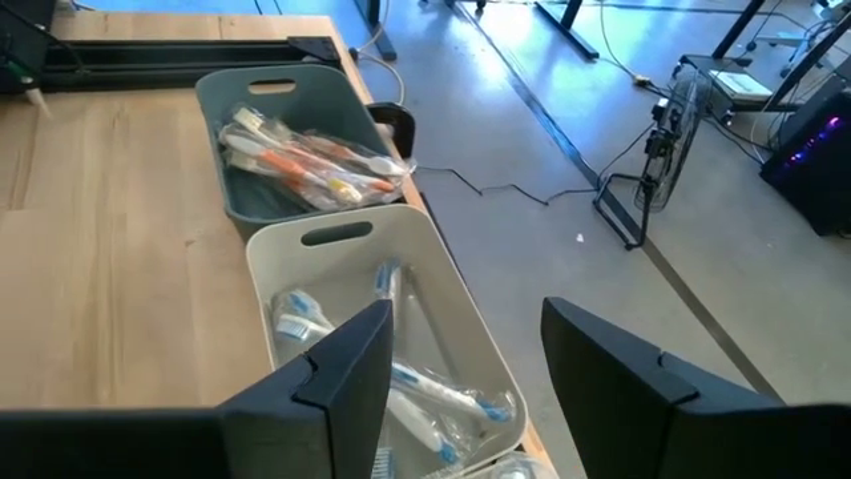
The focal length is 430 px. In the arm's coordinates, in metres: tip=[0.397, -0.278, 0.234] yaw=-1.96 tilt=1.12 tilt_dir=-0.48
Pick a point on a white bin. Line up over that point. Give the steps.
White bin: at (444, 341)
Spot straight below the gripper: below the image
Gap right in the image ≈ 0.037 m
Gap up in the image ≈ 0.116 m
Image right, in the arm's axes = (cos(yaw), sin(yaw)) = (cos(-1.96), sin(-1.96)) = (-0.379, -0.925)
Image up, in the arm's axes = (-sin(yaw), cos(yaw)) = (0.925, -0.379)
Move = gap right × image right + gap up × image up = 0.037 × (-0.379, -0.925) + 0.116 × (0.925, -0.379) = (0.093, -0.078) m
Target = tip + move = (0.397, -0.278) + (0.093, -0.078) = (0.490, -0.356) m
Length of the move = √(0.093² + (-0.078)²) = 0.121 m
Lined up before moving (within 0.02 m)? 0.121 ≥ 0.02, so no
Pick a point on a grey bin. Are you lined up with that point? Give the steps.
Grey bin: at (323, 107)
Spot straight below the gripper: below the image
Gap right in the image ≈ -0.101 m
Gap up in the image ≈ 0.357 m
Image right, in the arm's axes = (cos(yaw), sin(yaw)) = (cos(-1.96), sin(-1.96)) = (-0.379, -0.925)
Image up, in the arm's axes = (-sin(yaw), cos(yaw)) = (0.925, -0.379)
Move = gap right × image right + gap up × image up = -0.101 × (-0.379, -0.925) + 0.357 × (0.925, -0.379) = (0.369, -0.042) m
Target = tip + move = (0.397, -0.278) + (0.369, -0.042) = (0.766, -0.320) m
Length of the move = √(0.369² + (-0.042)²) = 0.371 m
Lined up (within 0.02 m)? 0.371 ≥ 0.02, so no
